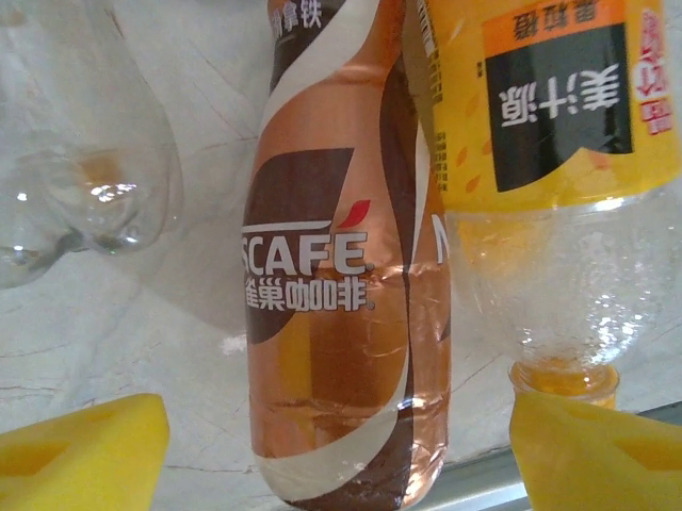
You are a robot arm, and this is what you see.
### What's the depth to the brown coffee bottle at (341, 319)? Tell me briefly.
The range from the camera to the brown coffee bottle at (341, 319) is 9.6 cm.

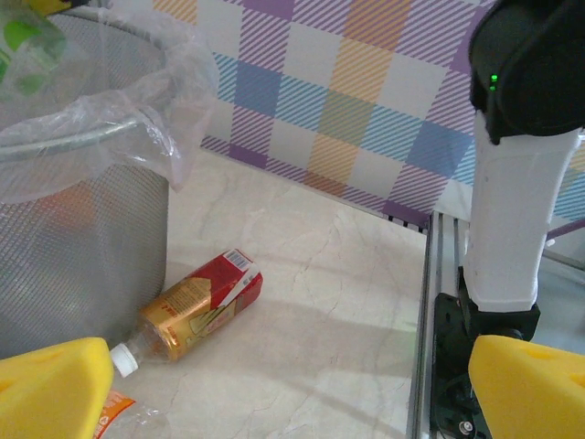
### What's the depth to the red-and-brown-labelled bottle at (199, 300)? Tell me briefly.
The range from the camera to the red-and-brown-labelled bottle at (199, 300) is 38.7 cm.

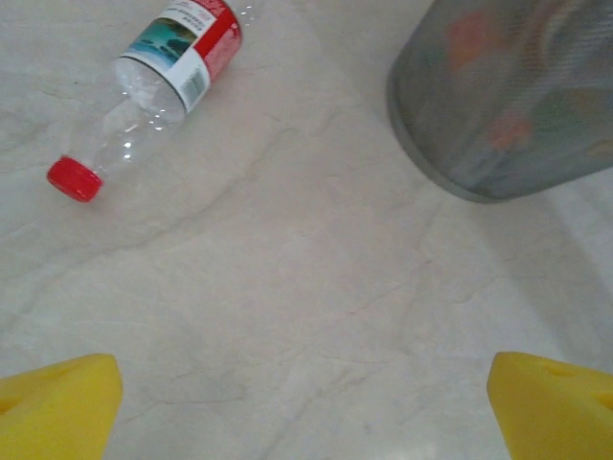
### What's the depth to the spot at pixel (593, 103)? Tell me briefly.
The range from the camera to the spot at pixel (593, 103) is 24.6 cm.

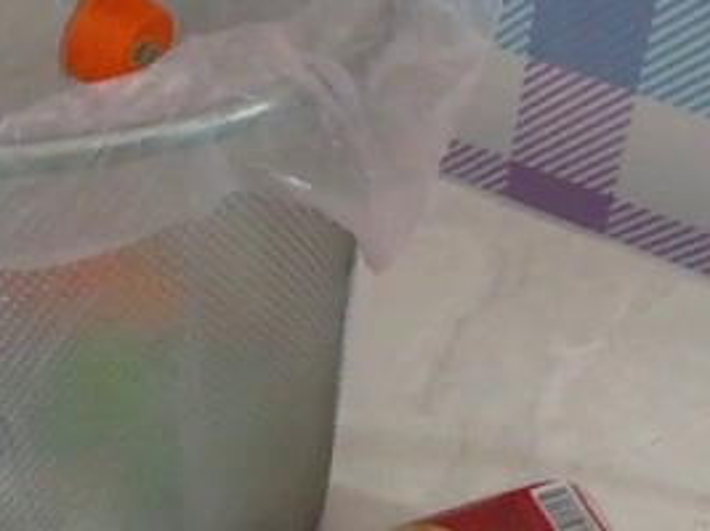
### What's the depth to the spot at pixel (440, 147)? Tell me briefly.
The range from the camera to the spot at pixel (440, 147) is 31.5 cm.

